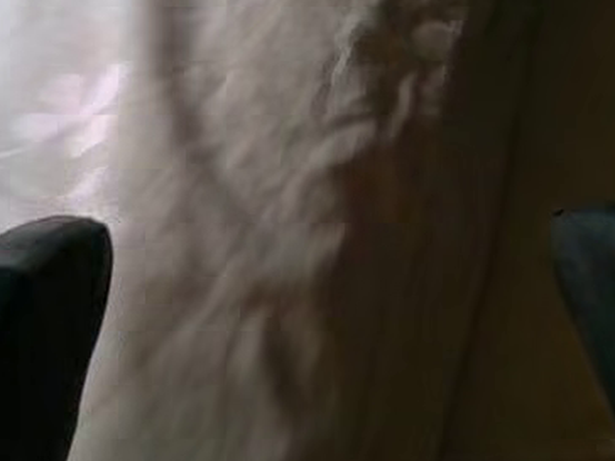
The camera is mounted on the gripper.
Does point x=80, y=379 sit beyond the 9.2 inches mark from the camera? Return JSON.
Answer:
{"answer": false}
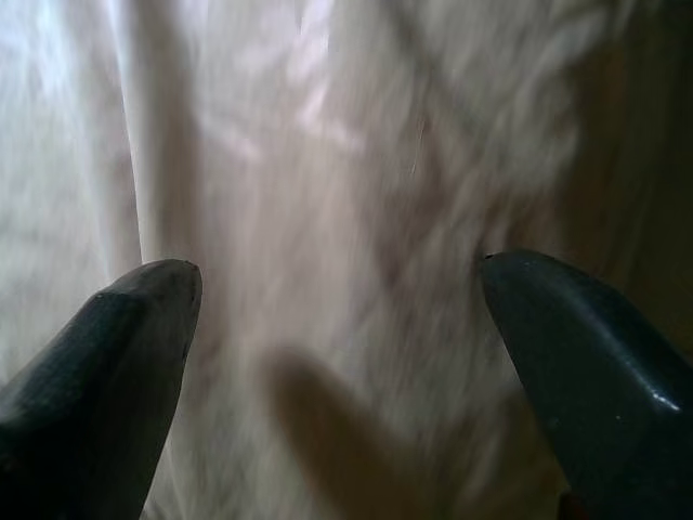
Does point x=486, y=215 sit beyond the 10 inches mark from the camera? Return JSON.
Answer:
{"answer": false}
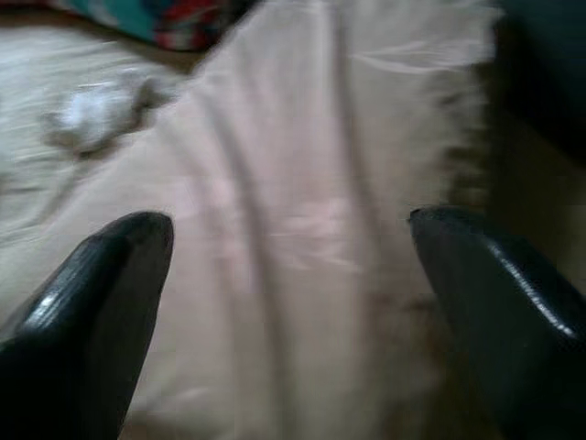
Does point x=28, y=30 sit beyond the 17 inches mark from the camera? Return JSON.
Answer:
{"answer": true}
